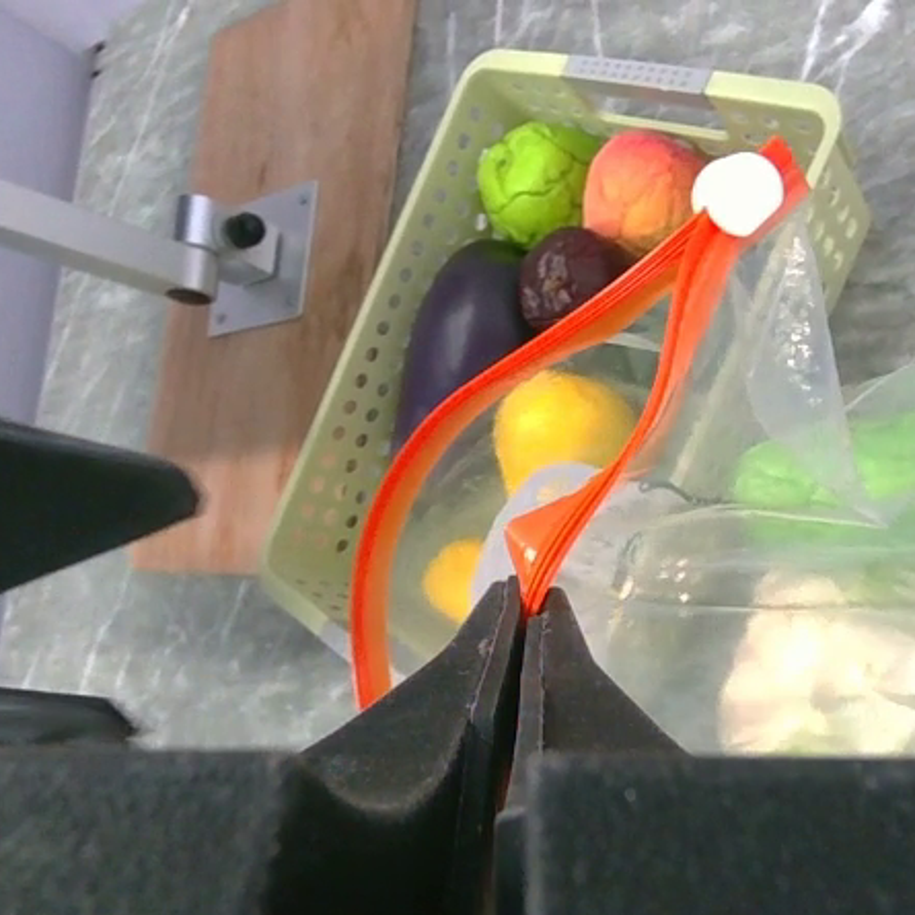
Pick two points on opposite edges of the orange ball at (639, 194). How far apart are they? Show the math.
True size ≈ 5.2 cm
Edges: (625, 247), (655, 134)
Apparent size = sqrt((655 - 625)^2 + (247 - 134)^2) = 117 px
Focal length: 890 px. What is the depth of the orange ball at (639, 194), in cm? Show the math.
Distance = focal length * true size / apparent size = 890 * 5.2 / 117 = 39.6 cm
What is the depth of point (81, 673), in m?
0.689
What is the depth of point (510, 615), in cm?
12.5
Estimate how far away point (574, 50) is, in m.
0.519
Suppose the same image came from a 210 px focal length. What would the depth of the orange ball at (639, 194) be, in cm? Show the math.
Distance = focal length * true size / apparent size = 210 * 5.2 / 117 = 9.3 cm
